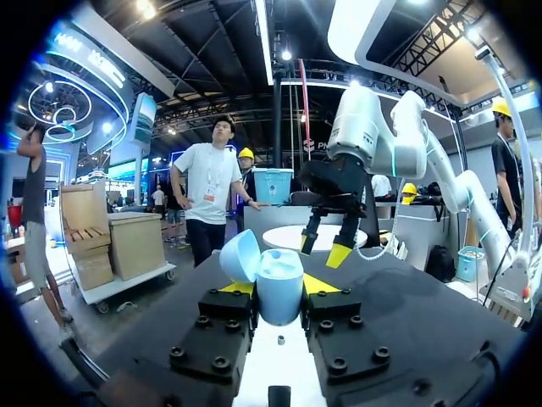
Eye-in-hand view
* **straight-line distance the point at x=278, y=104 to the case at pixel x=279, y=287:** 10.8 feet
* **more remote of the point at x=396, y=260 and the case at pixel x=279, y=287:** the point at x=396, y=260
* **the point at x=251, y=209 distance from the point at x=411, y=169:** 4.2 feet
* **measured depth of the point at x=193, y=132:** 18.3 feet
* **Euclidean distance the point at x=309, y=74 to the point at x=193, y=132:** 15.4 feet
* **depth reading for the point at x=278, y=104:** 9.2 feet
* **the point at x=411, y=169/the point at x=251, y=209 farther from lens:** the point at x=251, y=209
